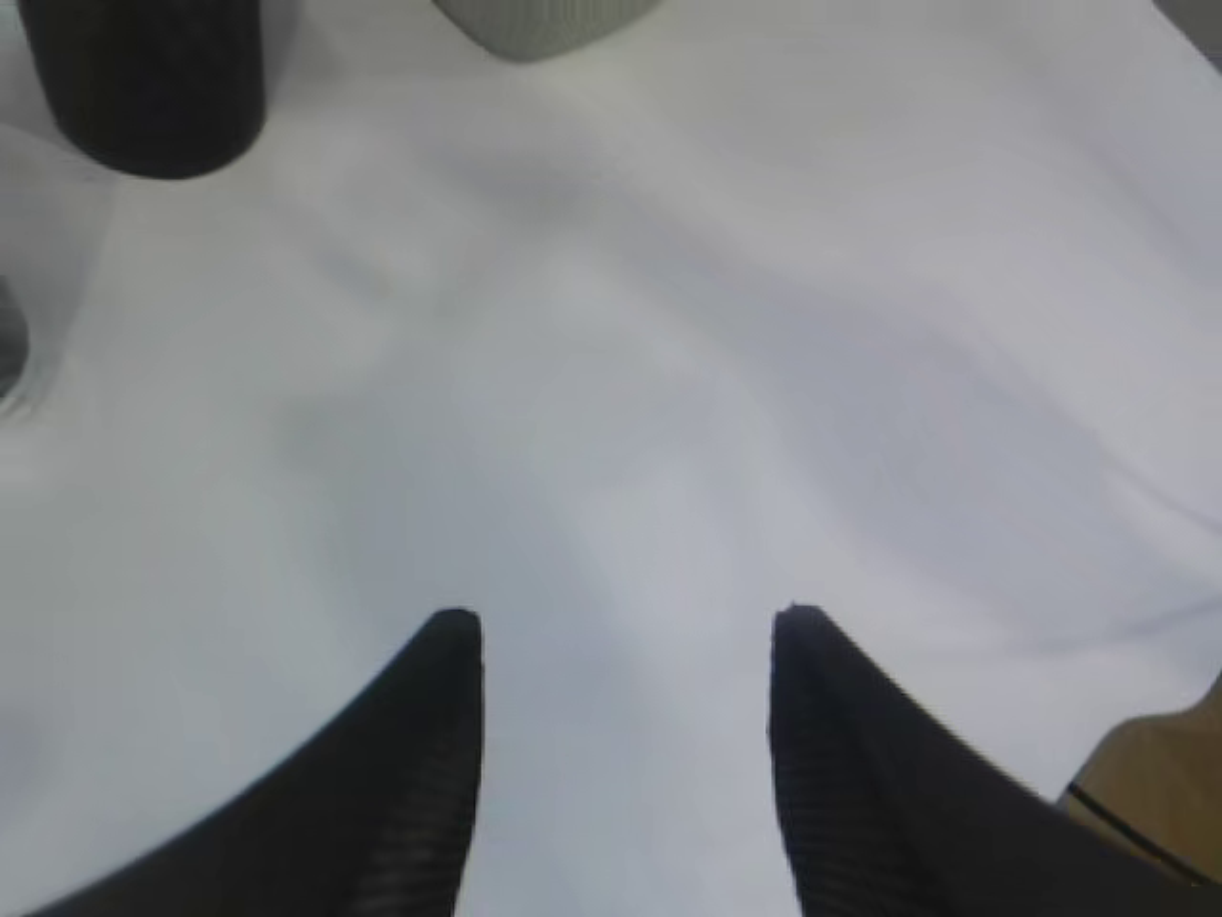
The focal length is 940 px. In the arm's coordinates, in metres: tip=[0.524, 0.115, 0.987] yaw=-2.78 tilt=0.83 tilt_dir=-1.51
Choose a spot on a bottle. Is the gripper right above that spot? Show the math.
Bottle: at (149, 81)
Going straight down, the gripper lands at: (411, 776)
Offset right in the picture ≈ -0.117 m
Offset up in the picture ≈ 0.220 m
Picture right, in the arm's axes = (cos(yaw), sin(yaw)) = (cos(-2.78), sin(-2.78)) = (-0.935, -0.354)
Picture up, in the arm's axes = (-sin(yaw), cos(yaw)) = (0.354, -0.935)
Move = offset right × picture right + offset up × picture up = -0.117 × (-0.935, -0.354) + 0.220 × (0.354, -0.935) = (0.187, -0.164) m
Goal = tip + move = (0.524, 0.115) + (0.187, -0.164) = (0.711, -0.049) m
Distance to move = √(0.187² + (-0.164)²) = 0.249 m
Lined up (within 0.02 m)? 0.249 ≥ 0.02, so no
